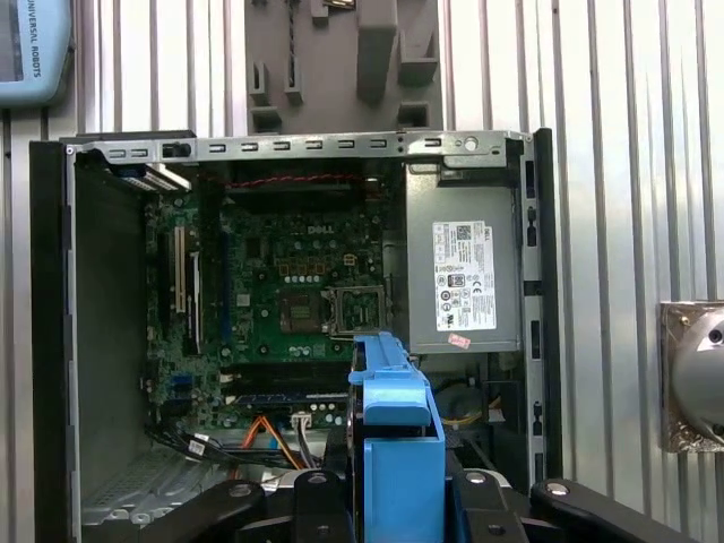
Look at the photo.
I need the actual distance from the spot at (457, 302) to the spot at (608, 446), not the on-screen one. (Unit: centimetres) roughly 30.4cm
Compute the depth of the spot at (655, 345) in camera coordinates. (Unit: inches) roughly 19.0in
